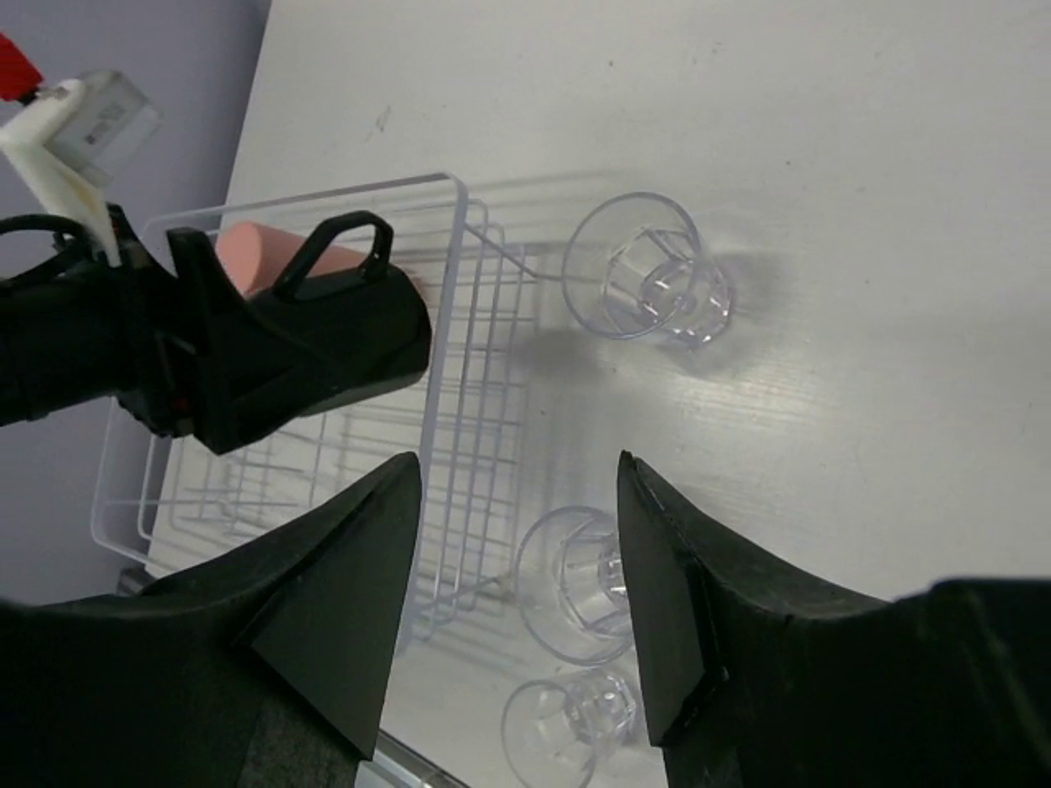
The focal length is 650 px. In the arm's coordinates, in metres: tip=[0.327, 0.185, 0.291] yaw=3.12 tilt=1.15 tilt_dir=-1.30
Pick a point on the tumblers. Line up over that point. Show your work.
Tumblers: at (573, 583)
Where the gripper would land: (795, 496)
Offset right in the picture ≈ -0.152 m
Offset up in the picture ≈ -0.057 m
Picture right, in the arm's axes = (cos(yaw), sin(yaw)) = (cos(3.12), sin(3.12)) = (-1.000, 0.022)
Picture up, in the arm's axes = (-sin(yaw), cos(yaw)) = (-0.022, -1.000)
Move = offset right × picture right + offset up × picture up = -0.152 × (-1.000, 0.022) + (-0.057) × (-0.022, -1.000) = (0.153, 0.054) m
Goal = tip + move = (0.327, 0.185) + (0.153, 0.054) = (0.480, 0.239) m
Distance to move = √(0.153² + 0.054²) = 0.162 m
Lined up already (within 0.02 m)? 0.162 ≥ 0.02, so no
